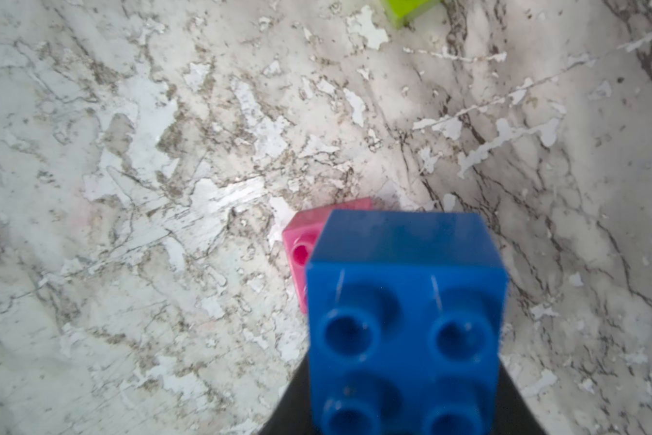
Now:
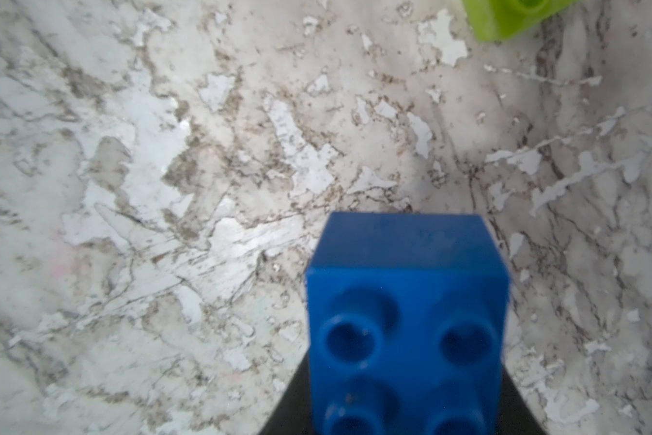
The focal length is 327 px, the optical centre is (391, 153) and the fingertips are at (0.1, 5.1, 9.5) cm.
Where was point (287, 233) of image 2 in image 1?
[252, 192]
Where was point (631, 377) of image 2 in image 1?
[586, 347]
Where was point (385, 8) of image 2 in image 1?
[320, 8]
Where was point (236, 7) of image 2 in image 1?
[210, 12]
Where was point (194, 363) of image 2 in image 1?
[177, 310]
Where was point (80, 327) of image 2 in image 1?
[91, 272]
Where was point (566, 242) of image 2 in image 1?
[495, 203]
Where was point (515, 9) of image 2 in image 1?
out of view
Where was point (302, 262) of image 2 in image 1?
[264, 218]
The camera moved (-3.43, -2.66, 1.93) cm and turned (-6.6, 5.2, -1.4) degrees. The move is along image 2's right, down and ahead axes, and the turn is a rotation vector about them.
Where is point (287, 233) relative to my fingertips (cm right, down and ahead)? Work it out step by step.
Match in image 1: (252, 192)
Lens distortion: small
Corrected for the turn = (252, 192) rotated by (6.6, -5.2, 1.4) degrees = (216, 151)
Disparity in y = 151 - 233 = -82 px
Pixels from centre = 151 - 153 = -2 px
Depth = (focal length · move down - pixels from centre · move ahead) / disparity = (327 · (-2.66) - (-2) · 1.93) / (-82) = (-869.82 - (-3.86)) / (-82) = -865.96 / (-82) = 10.6 cm
Right of the camera ≈ -3.4 cm
Down from the camera ≈ 2.4 cm
Offset = (right, down, depth) - fingertips = (-3.4, 2.4, 10.6) - (0.1, 5.1, 9.5) = (-3.5, -2.7, 1.1) cm
If I closed now, would that point be between the fingertips? no
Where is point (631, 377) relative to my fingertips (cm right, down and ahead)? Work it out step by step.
Match in image 1: (586, 347)
Lens distortion: small
Corrected for the turn = (586, 347) rotated by (6.6, -5.2, 1.4) degrees = (534, 296)
Disparity in x = 534 - 631 = -97 px
Pixels from centre = 534 - 391 = 143 px
Depth = (focal length · move right - pixels from centre · move ahead) / disparity = (327 · (-3.43) - 143 · 1.93) / (-97) = (-1121.61 - 275.99) / (-97) = -1397.6 / (-97) = 14.4 cm
Right of the camera ≈ 10.6 cm
Down from the camera ≈ 9.2 cm
Offset = (right, down, depth) - fingertips = (10.6, 9.2, 14.4) - (0.1, 5.1, 9.5) = (10.5, 4.1, 4.9) cm
If I closed now, would that point be between the fingertips? no
